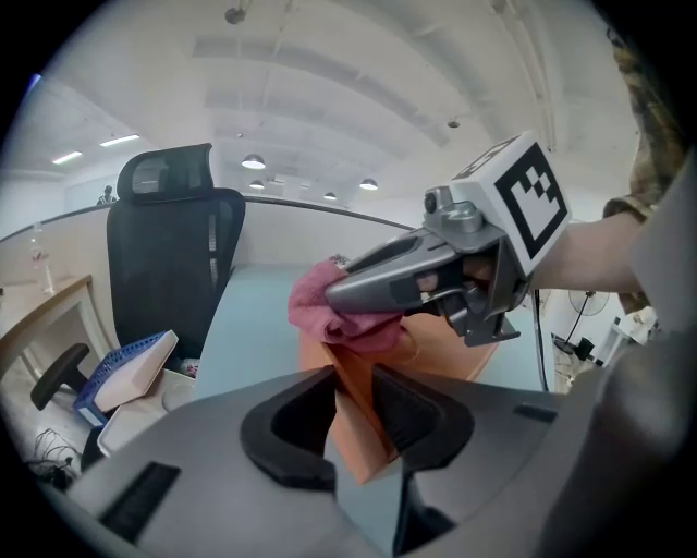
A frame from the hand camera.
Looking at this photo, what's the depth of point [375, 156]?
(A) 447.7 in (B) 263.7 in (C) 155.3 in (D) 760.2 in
C
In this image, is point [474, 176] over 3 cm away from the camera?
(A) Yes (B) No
A
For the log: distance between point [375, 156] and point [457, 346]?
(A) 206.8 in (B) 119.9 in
A
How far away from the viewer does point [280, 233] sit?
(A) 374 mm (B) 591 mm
B
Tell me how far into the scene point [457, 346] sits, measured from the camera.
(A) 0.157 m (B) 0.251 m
A
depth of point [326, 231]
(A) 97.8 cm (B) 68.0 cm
B
